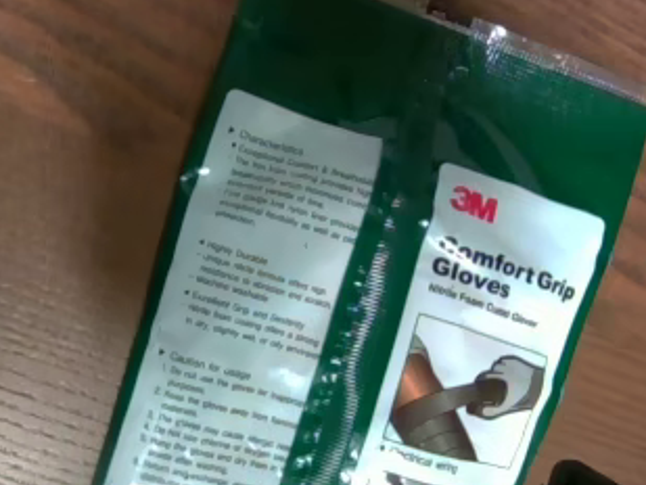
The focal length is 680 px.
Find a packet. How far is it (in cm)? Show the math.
Pixel: (417, 151)
Edge pixels: (152, 279), (552, 409)
Size in the image = √((552 − 152)² + (409 − 279)²) = 421 px
Actual size ≈ 13.4 cm
Depth = focal length × actual size / size in the image = 680 × 13.4 / 421 = 21.6 cm
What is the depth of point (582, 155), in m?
0.217
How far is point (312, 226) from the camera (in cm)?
20.2
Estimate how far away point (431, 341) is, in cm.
20.4
